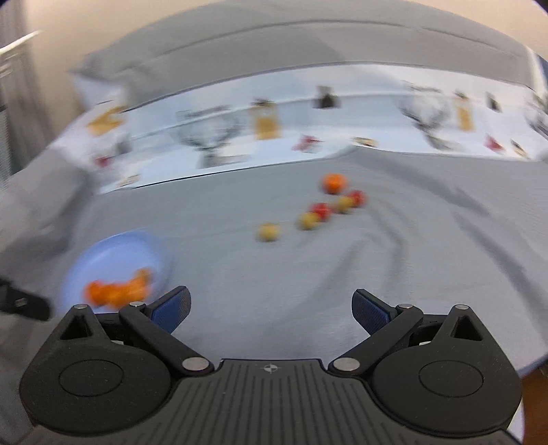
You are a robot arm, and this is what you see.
Question: Is the surface at (x=279, y=177) nearer the camera than the surface at (x=407, y=355) is?
Answer: no

Question: Tell me the distance between the surface at (x=388, y=134) and the surface at (x=275, y=293).
Answer: Measured point to point, the surface at (x=388, y=134) and the surface at (x=275, y=293) are 20.7 in apart.

Question: what is distance of the surface at (x=388, y=134) to the camera
Answer: In camera coordinates, the surface at (x=388, y=134) has a depth of 23.3 in.

Question: how far past the surface at (x=275, y=293) is the surface at (x=77, y=99), depth-wise
Answer: Seen from the camera, the surface at (x=77, y=99) lies further off than the surface at (x=275, y=293) by about 15.3 in.

Question: camera to the surface at (x=389, y=280) longer than camera to the surface at (x=280, y=242)?
Answer: no

Question: Estimate the distance that separates the surface at (x=280, y=242) and the surface at (x=389, y=280).
Answer: The 3D distance between the surface at (x=280, y=242) and the surface at (x=389, y=280) comes to 6.5 in.

Question: The surface at (x=77, y=99) from the surface at (x=279, y=177), distance?
Answer: The Euclidean distance from the surface at (x=77, y=99) to the surface at (x=279, y=177) measures 35.7 in.

